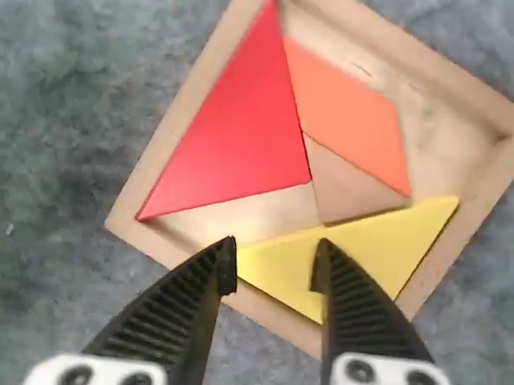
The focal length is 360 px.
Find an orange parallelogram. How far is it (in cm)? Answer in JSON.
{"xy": [345, 120], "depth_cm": 14.1}
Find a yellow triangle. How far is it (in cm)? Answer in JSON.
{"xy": [361, 245], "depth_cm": 14.1}
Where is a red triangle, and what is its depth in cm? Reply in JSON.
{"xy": [242, 136], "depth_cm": 14.1}
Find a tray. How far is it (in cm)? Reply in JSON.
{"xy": [191, 112], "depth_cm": 14.2}
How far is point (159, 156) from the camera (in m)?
0.14
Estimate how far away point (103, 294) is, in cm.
15.9
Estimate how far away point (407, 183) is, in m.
0.14
